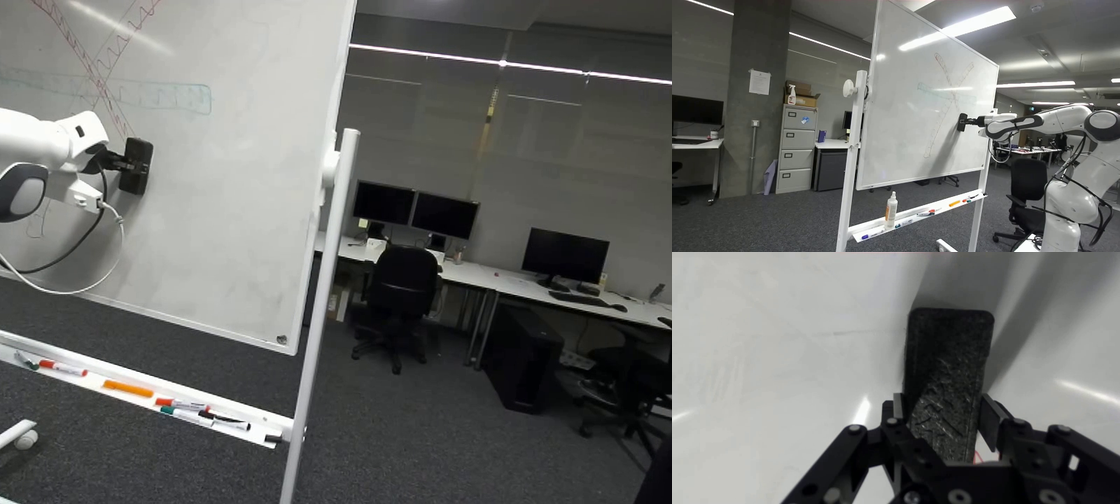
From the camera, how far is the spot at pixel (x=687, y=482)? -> I'd say 0.197 m.
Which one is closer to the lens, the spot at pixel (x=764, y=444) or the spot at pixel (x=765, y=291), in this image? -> That would be the spot at pixel (x=765, y=291).
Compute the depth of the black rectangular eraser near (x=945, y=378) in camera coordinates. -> Somewhere near 0.148 m.
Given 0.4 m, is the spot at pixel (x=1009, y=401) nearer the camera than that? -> yep
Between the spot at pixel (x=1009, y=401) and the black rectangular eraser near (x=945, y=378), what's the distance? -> The distance is about 0.068 m.
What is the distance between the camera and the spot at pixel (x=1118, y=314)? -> The spot at pixel (x=1118, y=314) sits about 0.161 m away.
